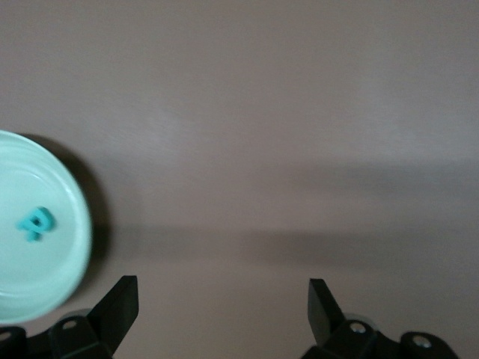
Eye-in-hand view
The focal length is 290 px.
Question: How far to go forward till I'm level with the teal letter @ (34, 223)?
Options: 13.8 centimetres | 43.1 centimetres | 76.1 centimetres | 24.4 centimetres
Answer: 13.8 centimetres

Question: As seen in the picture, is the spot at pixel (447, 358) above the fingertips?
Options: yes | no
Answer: no

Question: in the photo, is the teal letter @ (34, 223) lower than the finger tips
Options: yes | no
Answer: no

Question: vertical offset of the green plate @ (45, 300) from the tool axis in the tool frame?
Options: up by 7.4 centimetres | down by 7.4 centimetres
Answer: down by 7.4 centimetres

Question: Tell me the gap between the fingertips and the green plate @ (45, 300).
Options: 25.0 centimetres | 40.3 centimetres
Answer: 25.0 centimetres

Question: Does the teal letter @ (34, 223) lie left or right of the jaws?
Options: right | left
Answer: left

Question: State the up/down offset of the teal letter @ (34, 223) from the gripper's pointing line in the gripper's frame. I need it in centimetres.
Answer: up by 0.7 centimetres

